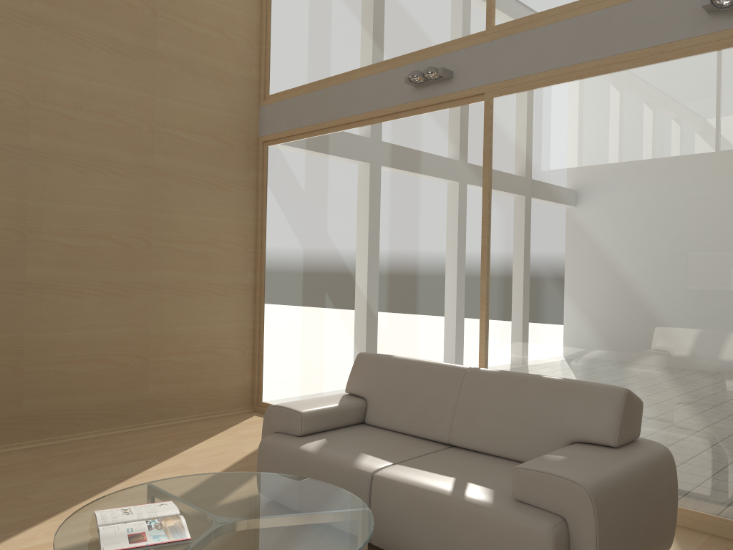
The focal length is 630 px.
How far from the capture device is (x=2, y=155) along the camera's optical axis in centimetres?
463

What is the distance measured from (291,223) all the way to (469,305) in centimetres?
212

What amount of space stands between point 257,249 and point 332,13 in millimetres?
2290

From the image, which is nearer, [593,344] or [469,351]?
[593,344]

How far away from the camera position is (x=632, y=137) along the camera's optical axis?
12.3 feet

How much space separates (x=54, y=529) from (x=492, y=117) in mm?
3637

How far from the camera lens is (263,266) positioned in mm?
6229

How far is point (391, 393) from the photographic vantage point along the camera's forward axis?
381cm

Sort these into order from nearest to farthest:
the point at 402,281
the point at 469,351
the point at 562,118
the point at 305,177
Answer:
the point at 562,118 < the point at 469,351 < the point at 402,281 < the point at 305,177

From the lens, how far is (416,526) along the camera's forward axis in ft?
9.10

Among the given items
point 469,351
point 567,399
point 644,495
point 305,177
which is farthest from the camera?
point 305,177

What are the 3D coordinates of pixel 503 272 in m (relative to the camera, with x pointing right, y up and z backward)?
(0.93, 0.02, -4.32)

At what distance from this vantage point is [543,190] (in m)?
4.12

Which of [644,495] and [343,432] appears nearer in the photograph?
[644,495]

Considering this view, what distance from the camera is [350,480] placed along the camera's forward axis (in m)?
3.08

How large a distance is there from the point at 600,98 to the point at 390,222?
6.06 feet

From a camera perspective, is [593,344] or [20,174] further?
[20,174]

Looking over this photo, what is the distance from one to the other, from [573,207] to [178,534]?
2934 mm

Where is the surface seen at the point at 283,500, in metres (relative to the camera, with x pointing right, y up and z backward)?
(-0.36, -0.96, -2.72)

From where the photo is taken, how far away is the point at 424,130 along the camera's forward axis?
4857mm

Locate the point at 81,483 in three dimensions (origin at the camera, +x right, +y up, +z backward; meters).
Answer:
(-1.80, -1.31, -4.00)

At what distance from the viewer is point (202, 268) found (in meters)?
5.83

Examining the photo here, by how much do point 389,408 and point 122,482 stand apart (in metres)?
1.78
